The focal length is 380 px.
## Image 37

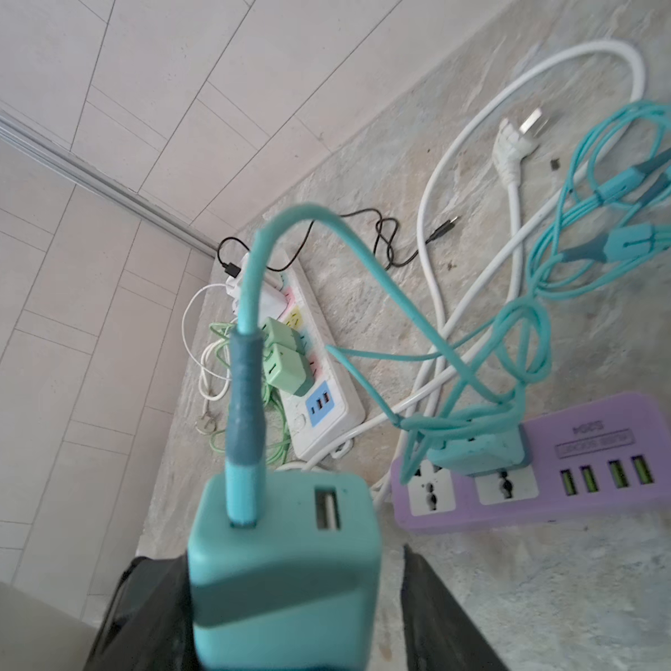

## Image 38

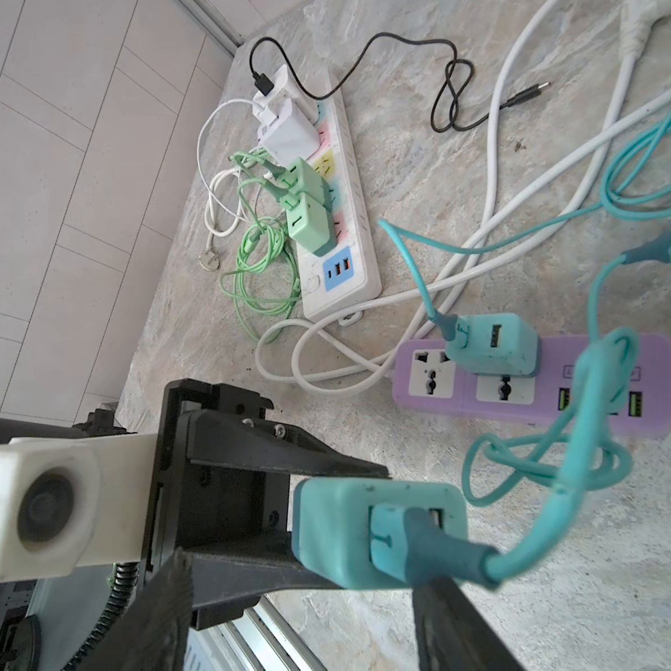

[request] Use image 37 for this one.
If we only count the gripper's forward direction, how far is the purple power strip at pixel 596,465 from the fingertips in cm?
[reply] ~8.8 cm
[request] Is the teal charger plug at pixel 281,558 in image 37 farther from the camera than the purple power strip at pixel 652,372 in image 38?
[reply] no
